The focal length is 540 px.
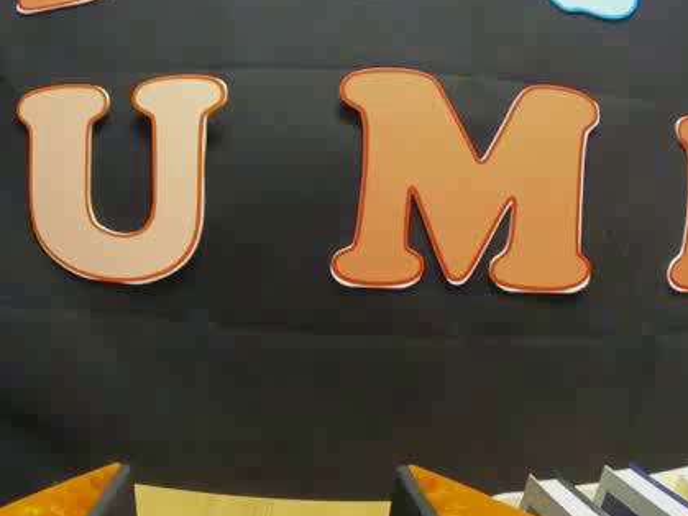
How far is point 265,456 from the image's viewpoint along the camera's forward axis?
72.0 cm

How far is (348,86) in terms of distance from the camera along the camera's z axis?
636 millimetres

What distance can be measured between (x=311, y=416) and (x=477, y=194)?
40.9 cm

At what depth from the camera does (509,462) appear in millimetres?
718

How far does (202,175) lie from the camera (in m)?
0.653

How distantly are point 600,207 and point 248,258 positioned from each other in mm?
472

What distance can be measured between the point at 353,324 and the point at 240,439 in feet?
0.845

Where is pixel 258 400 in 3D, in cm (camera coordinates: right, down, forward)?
(-11.5, 22.7, 70.5)

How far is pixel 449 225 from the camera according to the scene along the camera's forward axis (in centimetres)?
66.0

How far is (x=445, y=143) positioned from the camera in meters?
0.645

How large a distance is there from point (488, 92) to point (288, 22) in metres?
0.283

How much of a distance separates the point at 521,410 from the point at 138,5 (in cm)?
85.1

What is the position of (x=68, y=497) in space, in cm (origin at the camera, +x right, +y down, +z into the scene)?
(-6.8, 7.1, 10.9)

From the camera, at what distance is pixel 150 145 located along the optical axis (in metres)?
0.653

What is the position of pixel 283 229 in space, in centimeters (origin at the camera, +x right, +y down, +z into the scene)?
(-7.8, -4.2, 67.3)

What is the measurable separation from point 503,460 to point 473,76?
24.30 inches

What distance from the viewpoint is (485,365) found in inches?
27.50

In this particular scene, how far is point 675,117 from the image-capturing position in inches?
23.40
